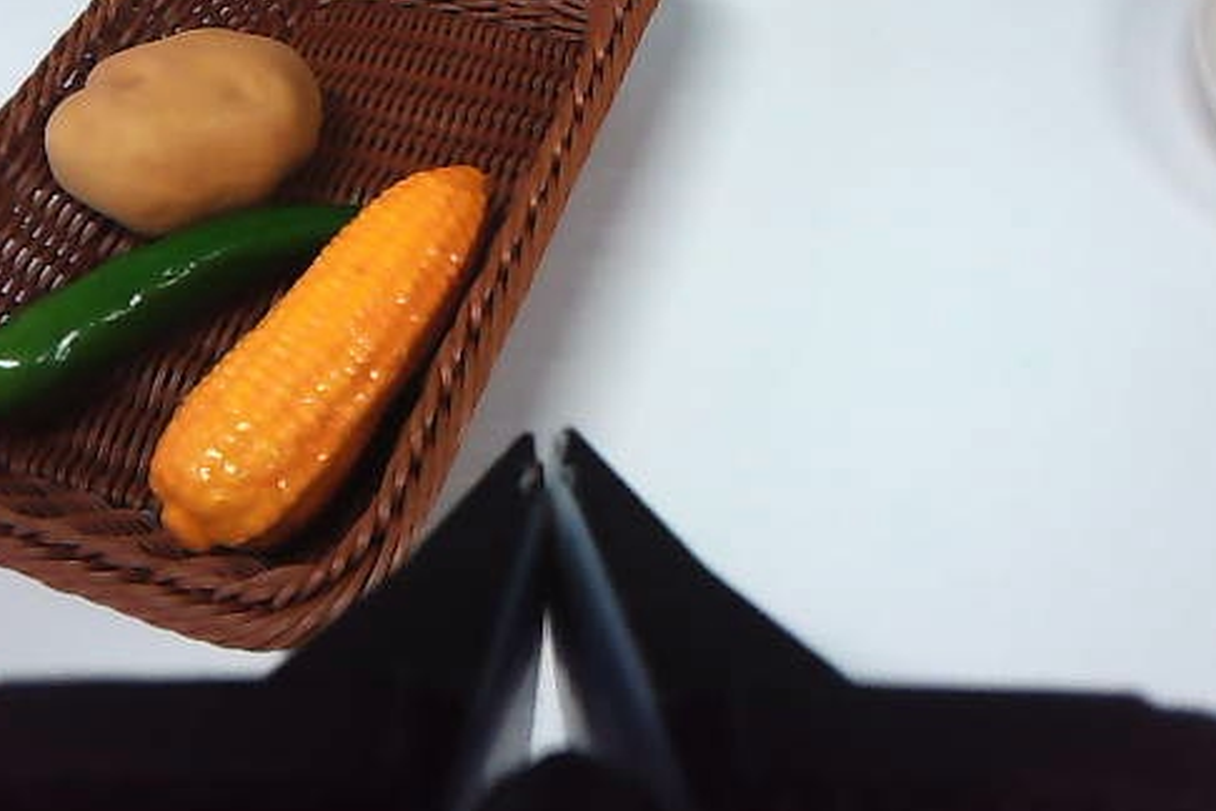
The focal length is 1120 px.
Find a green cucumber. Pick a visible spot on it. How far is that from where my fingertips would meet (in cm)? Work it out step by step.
Where the fingertips would meet: at (559, 515), depth ≈ 12.3 cm
Green cucumber: at (131, 304), depth ≈ 34.9 cm
Forward = object depth - fingertip depth = 34.9 - 12.3 = 22.6 cm
Right of the fingertips ≈ -13.0 cm
Down from the fingertips ≈ -1.1 cm
Distance = √(forward² + right² + down²) = √(22.6² + (-13.0)² + (-1.1)²) = 26.1 cm
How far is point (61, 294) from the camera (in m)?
0.345
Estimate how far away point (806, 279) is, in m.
0.389
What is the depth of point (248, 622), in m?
0.263
